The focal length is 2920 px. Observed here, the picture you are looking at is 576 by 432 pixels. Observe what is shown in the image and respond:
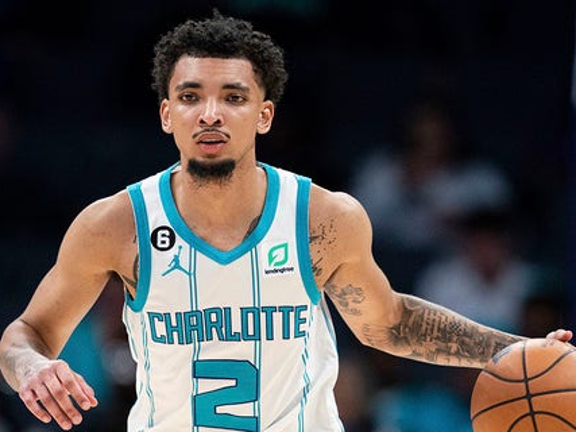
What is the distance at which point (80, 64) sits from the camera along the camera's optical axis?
21.1 metres

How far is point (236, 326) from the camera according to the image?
9.81m

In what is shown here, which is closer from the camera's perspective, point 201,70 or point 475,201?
point 201,70

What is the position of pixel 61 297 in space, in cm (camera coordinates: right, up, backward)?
(-78, -28, -1001)

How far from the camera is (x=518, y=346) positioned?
9.81 meters

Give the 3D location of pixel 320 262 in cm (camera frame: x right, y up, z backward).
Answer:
(11, -16, -1003)

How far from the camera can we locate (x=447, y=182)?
62.1ft

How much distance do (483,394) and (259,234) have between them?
37.2 inches

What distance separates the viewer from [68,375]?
28.4 ft

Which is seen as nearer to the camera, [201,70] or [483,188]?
[201,70]

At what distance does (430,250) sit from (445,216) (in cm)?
24

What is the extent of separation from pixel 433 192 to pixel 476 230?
1.12 meters

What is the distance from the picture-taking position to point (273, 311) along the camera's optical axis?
32.4ft

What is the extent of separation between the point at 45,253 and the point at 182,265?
9.68m

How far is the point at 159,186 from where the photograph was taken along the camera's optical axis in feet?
33.4

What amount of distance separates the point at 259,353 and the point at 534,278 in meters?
8.20

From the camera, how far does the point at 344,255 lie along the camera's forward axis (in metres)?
10.1

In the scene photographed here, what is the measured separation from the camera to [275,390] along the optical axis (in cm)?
984

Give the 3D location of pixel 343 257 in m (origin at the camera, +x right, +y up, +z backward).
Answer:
(0.19, -0.14, -10.06)

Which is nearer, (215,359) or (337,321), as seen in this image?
(215,359)

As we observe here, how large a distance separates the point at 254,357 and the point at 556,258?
9.76 metres
